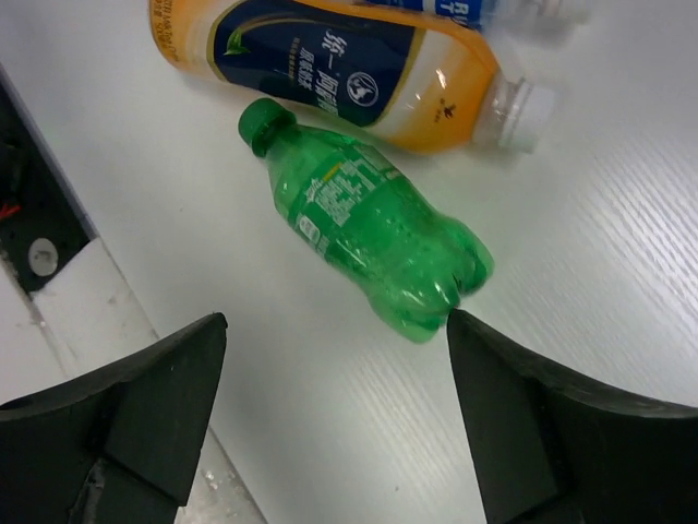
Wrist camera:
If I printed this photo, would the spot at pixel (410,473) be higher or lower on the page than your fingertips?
Lower
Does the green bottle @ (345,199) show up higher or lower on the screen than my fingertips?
Higher
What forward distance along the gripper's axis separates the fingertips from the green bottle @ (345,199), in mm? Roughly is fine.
About 72 millimetres
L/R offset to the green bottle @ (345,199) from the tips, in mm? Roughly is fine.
Right 3 millimetres
